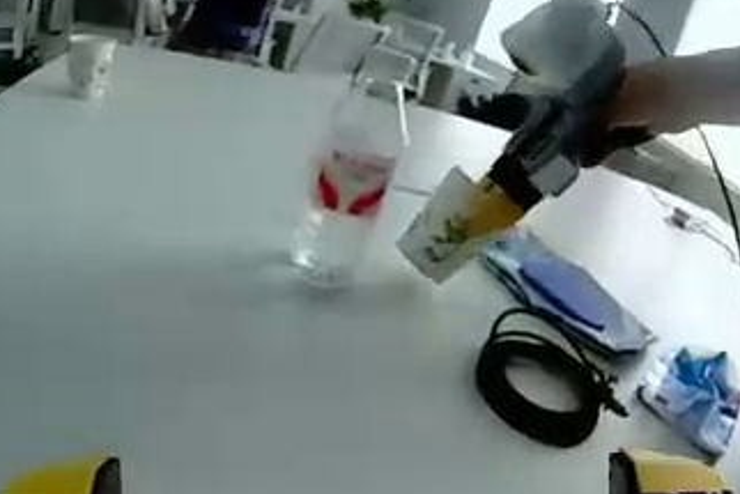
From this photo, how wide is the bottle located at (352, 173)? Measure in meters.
Looks like 0.050 meters.
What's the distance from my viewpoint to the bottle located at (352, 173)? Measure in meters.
Its depth is about 0.318 meters.
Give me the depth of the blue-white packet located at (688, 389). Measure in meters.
The depth is 0.326 meters.
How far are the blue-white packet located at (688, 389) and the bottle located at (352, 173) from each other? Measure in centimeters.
approx 32.9 centimeters
